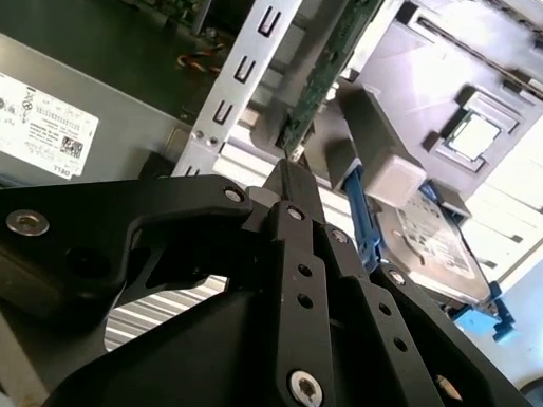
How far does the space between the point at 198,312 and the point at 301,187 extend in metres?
0.079

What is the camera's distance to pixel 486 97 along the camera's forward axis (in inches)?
13.32

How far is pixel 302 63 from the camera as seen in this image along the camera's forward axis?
33.9 centimetres

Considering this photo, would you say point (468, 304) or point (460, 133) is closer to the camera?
point (468, 304)

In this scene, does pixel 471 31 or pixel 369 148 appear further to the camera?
pixel 471 31

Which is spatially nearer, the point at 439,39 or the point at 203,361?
the point at 203,361

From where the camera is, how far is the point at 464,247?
1.104 ft

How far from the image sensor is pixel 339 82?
1.133 ft

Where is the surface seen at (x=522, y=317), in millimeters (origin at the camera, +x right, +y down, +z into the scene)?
(1028, 468, 1692)

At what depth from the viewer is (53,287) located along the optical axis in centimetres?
6.4

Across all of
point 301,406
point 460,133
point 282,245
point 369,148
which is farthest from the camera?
point 460,133

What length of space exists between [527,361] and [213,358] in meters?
2.213

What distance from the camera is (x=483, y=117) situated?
0.348 metres

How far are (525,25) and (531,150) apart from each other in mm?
119

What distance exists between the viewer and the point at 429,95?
348 mm

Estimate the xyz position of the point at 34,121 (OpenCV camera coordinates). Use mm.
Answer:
(-119, -41, 209)

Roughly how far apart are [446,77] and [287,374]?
33.7 centimetres

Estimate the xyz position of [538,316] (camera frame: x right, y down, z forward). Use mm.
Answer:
(1092, 463, 1688)

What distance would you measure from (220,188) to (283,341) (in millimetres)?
57

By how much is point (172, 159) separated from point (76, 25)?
0.098m

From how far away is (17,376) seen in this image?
63 mm

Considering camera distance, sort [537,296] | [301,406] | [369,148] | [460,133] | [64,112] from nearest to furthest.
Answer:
[301,406] → [64,112] → [369,148] → [460,133] → [537,296]

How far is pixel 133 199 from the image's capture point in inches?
3.65
